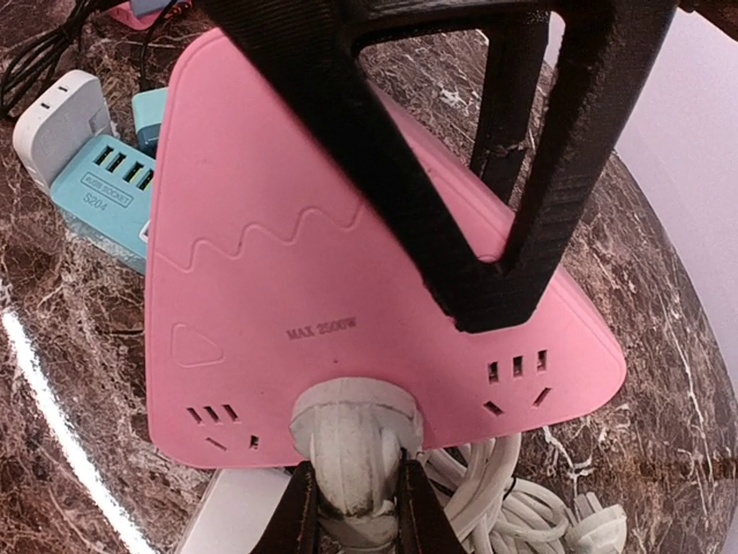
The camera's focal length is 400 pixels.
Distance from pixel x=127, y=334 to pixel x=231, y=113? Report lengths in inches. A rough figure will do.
6 inches
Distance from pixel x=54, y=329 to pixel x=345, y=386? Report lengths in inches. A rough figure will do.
7 inches
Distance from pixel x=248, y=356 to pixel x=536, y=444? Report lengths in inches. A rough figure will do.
9 inches
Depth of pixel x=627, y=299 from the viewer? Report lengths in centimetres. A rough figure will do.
33 centimetres
